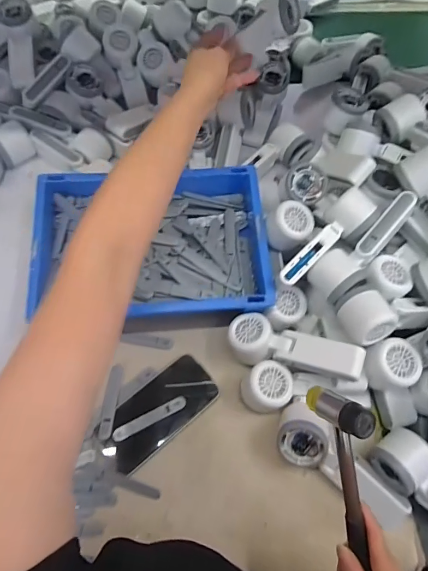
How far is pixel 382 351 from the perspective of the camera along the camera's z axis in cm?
45.2

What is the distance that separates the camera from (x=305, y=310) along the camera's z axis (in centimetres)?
51.9

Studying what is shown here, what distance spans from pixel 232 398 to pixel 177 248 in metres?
0.213

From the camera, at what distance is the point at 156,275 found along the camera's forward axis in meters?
0.501

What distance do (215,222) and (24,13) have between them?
1.669 feet

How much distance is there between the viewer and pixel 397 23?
102.8cm

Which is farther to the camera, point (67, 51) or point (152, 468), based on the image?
point (67, 51)

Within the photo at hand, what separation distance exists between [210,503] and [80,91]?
2.119 ft

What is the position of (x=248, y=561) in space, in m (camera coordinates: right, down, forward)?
(0.039, 0.316, 0.433)

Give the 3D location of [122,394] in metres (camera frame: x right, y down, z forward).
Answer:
(-0.121, 0.144, 0.500)

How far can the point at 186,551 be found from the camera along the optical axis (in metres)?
0.427

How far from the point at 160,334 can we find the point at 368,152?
1.344 ft

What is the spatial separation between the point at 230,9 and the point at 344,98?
37.9cm

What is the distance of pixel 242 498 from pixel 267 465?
0.049 m

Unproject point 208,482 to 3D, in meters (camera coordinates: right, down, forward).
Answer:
(-0.007, 0.241, 0.463)

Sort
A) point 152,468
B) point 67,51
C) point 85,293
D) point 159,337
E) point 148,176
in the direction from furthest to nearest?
point 67,51, point 159,337, point 152,468, point 148,176, point 85,293

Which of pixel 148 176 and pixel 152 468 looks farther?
pixel 152 468

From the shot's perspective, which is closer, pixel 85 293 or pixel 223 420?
pixel 85 293

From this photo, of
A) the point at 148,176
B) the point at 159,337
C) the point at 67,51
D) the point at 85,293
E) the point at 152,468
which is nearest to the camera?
the point at 85,293

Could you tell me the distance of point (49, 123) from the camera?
24.35 inches

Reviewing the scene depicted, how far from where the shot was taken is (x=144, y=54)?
0.637 metres

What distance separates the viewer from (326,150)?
0.589m

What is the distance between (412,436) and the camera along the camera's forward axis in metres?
0.453
